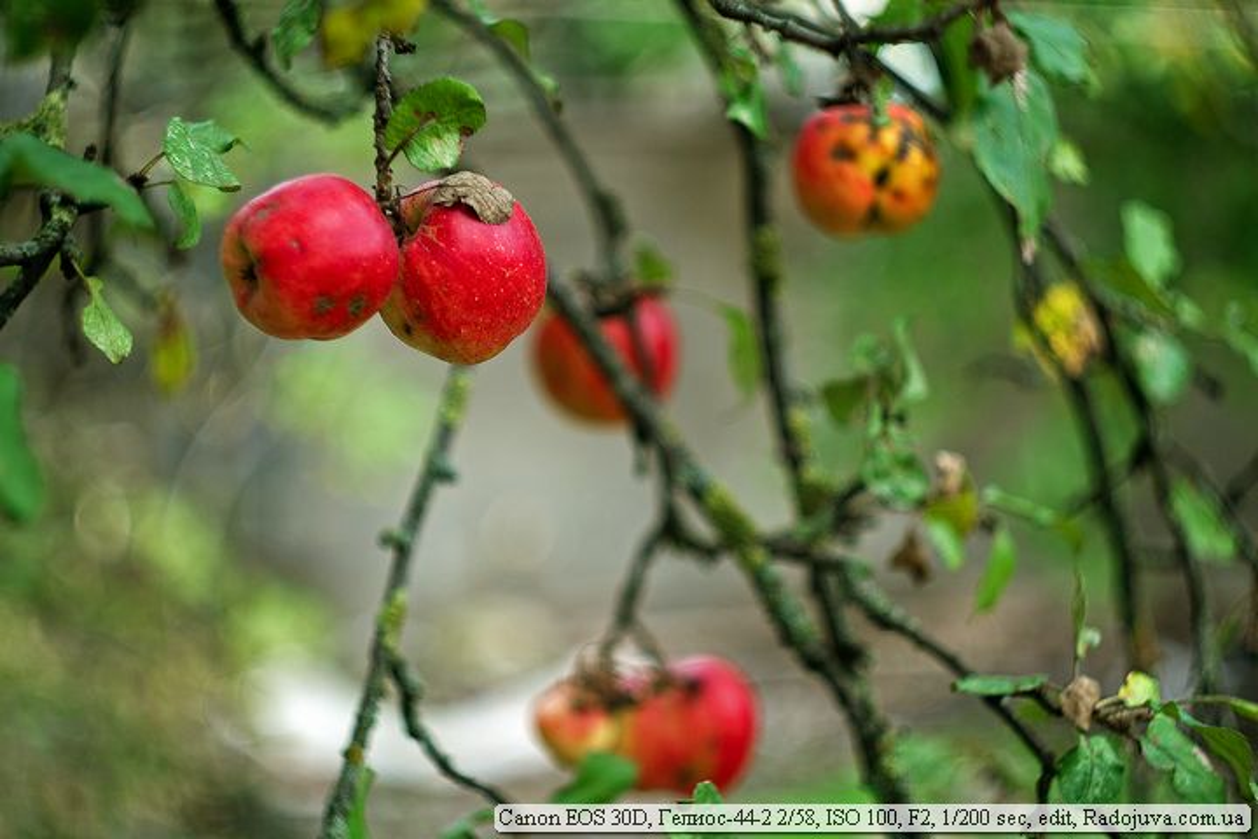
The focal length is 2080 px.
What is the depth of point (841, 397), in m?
1.00
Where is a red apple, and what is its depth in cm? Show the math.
Position in the image: (465, 271)
Opposite edges: (455, 362), (477, 175)
Size in the image = sqrt((477 - 455)**2 + (362 - 175)**2) = 188 px
Actual size ~ 6.8 cm
Distance from the camera = focal length * actual size / size in the image = 2080 * 6.8 / 188 = 75.2 cm
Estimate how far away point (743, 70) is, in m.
0.84
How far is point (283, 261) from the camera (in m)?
0.73
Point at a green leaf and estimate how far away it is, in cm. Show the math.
Position in the image: (1017, 147)
Opposite edges: (1010, 83), (1026, 238)
Size in the image = sqrt((1026 - 1010)**2 + (238 - 83)**2) = 156 px
Actual size ~ 6.4 cm
Distance from the camera = focal length * actual size / size in the image = 2080 * 6.4 / 156 = 85.3 cm
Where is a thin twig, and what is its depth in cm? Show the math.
Position in the image: (428, 738)
Opposite edges: (390, 659), (490, 803)
Size in the image = sqrt((490 - 390)**2 + (803 - 659)**2) = 175 px
Actual size ~ 7.5 cm
Distance from the camera = focal length * actual size / size in the image = 2080 * 7.5 / 175 = 89.1 cm
